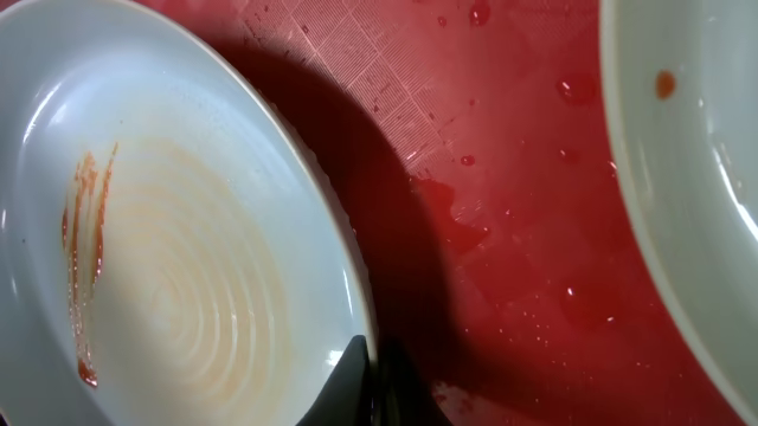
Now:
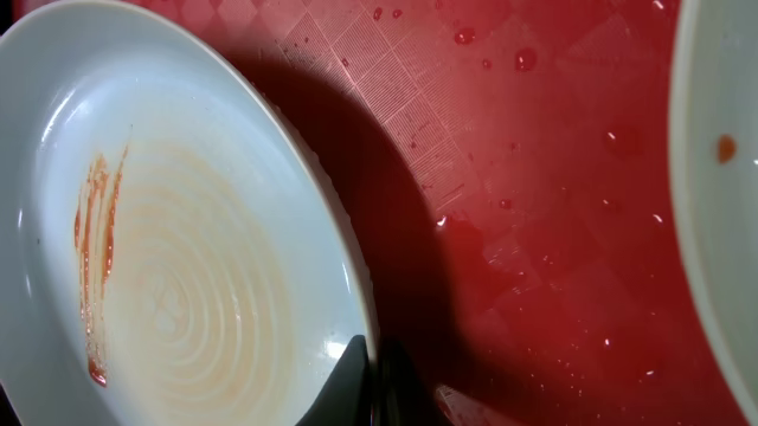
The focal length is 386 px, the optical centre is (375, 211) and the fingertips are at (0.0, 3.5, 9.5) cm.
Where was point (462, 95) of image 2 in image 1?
[420, 54]
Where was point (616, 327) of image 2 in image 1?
[578, 276]
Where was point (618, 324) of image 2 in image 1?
[580, 273]
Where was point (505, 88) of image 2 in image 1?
[460, 44]
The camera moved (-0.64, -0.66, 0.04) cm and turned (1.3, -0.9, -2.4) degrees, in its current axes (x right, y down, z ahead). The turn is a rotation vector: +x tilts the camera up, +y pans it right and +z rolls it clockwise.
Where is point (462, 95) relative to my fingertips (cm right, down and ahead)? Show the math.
Same point in image 1: (420, 54)
Lens distortion: small
With the camera's turn undone = (420, 54) rotated by (-1.3, 0.9, 2.4) degrees = (432, 66)
Shift in x = 432 - 462 = -30 px
Pixels from centre = 432 - 375 = 57 px
Depth = (focal length * move right - pixels from centre * move ahead) / shift = (386 * (-0.64) - 57 * 0.04) / (-30) = (-247.04 - 2.28) / (-30) = -249.32 / (-30) = 8.3 cm
Right of the camera = (x - centre x) * depth / focal length = (462 - 375) * 8.3 / 386 = 1.9 cm
Down from the camera = (y - centre y) * depth / focal length = (95 - 211) * 8.3 / 386 = -2.5 cm
From the fingertips = (right, down, depth) - fingertips = (1.9, -2.5, 8.3) - (0.0, 3.5, 9.5) = (1.9, -6.0, -1.2) cm
If I closed now, would that point be between the fingertips? no
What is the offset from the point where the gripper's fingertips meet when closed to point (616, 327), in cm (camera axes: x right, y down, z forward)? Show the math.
Same point in image 1: (578, 276)
Lens distortion: small
With the camera's turn undone = (578, 276) rotated by (-1.3, 0.9, 2.4) degrees = (584, 294)
Shift in y = 294 - 327 = -33 px
Pixels from centre = 294 - 211 = 83 px
Depth = (focal length * move down - pixels from centre * move ahead) / shift = (386 * (-0.66) - 83 * 0.04) / (-33) = (-254.76 - 3.32) / (-33) = -258.08 / (-33) = 7.8 cm
Right of the camera = (x - centre x) * depth / focal length = (616 - 375) * 7.8 / 386 = 4.9 cm
Down from the camera = (y - centre y) * depth / focal length = (327 - 211) * 7.8 / 386 = 2.3 cm
From the fingertips = (right, down, depth) - fingertips = (4.9, 2.3, 7.8) - (0.0, 3.5, 9.5) = (4.9, -1.2, -1.7) cm
If I closed now, would that point be between the fingertips? maybe
